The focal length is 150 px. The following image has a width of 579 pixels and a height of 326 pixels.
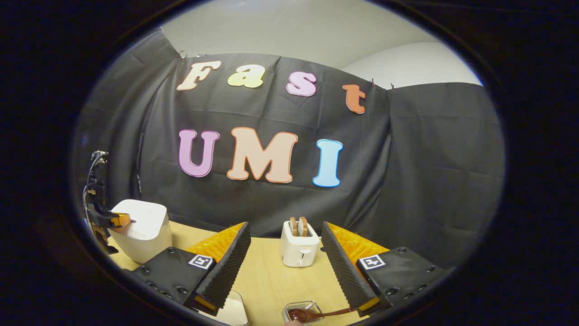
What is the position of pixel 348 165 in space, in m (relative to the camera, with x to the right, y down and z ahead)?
(0.348, -0.004, 0.820)

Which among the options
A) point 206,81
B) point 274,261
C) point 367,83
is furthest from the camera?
point 367,83

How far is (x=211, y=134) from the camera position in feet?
2.330

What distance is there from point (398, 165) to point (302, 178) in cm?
63.8

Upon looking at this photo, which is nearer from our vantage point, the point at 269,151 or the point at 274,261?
the point at 274,261

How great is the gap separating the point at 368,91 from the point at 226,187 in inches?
47.88

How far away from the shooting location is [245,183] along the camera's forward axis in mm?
762

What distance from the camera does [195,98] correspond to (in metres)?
0.670

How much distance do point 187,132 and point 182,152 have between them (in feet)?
0.457

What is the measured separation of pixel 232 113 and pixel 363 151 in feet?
2.672

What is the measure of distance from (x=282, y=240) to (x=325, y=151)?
1.893 ft

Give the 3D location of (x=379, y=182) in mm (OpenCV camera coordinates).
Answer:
(581, 120, 820)

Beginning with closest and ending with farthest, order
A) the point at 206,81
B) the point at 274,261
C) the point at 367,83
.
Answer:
the point at 274,261
the point at 206,81
the point at 367,83

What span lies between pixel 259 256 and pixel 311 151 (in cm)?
66.4

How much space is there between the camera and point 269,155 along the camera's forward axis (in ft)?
2.526

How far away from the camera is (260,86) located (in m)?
0.731

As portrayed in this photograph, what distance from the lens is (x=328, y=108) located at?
2.641ft

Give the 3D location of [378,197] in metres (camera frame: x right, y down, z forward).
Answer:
(0.603, 0.241, 0.842)

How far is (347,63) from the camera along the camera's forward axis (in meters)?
1.417

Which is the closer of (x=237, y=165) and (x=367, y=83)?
(x=237, y=165)

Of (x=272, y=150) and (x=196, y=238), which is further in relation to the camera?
(x=272, y=150)

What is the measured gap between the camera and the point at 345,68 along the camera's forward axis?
1.489m

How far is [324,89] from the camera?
2.612 feet
